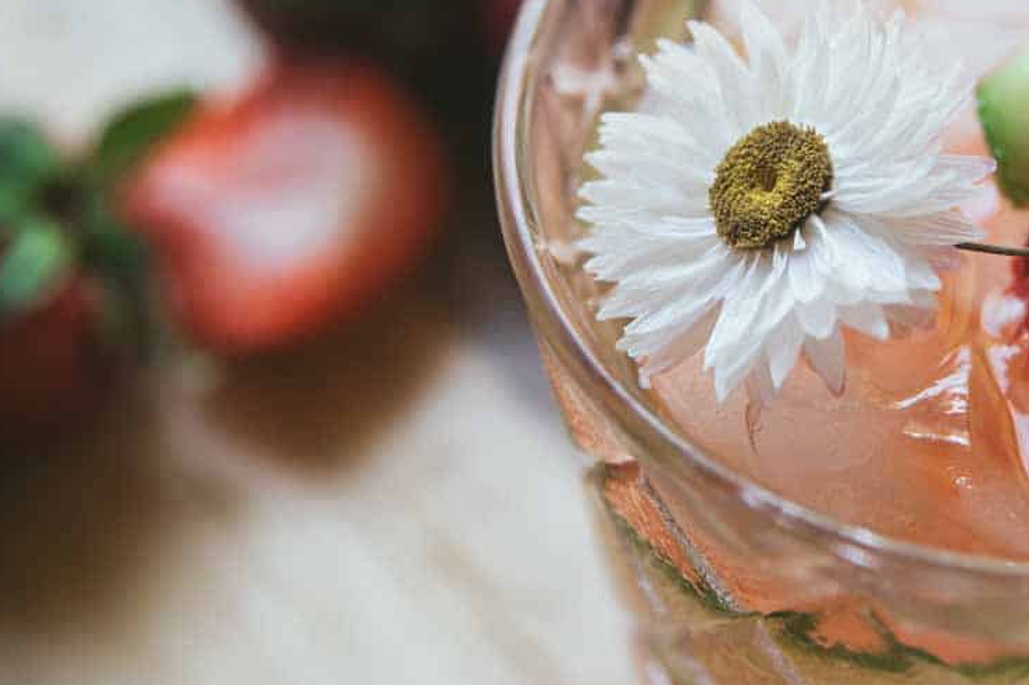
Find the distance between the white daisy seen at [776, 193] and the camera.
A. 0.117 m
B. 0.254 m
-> B. 0.254 m
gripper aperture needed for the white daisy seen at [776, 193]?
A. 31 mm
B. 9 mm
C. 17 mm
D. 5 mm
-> A. 31 mm
